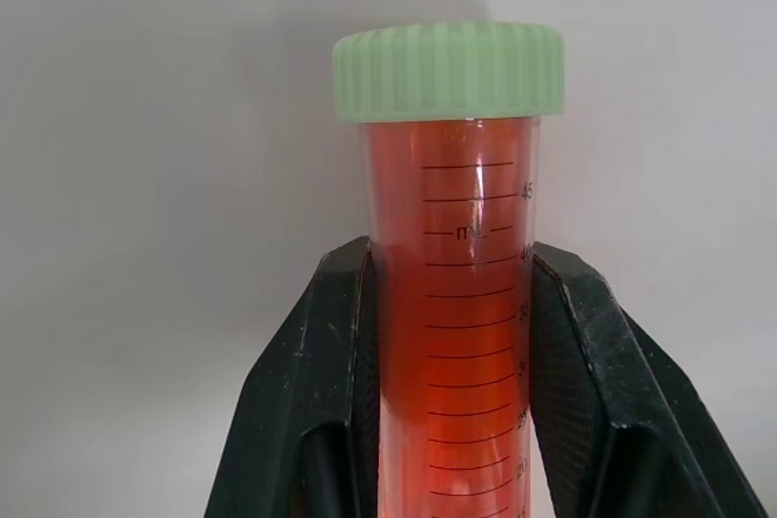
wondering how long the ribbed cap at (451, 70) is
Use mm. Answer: 33 millimetres.
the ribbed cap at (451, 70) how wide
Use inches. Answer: 0.5 inches.
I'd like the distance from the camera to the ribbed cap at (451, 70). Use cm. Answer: 7.1 centimetres.
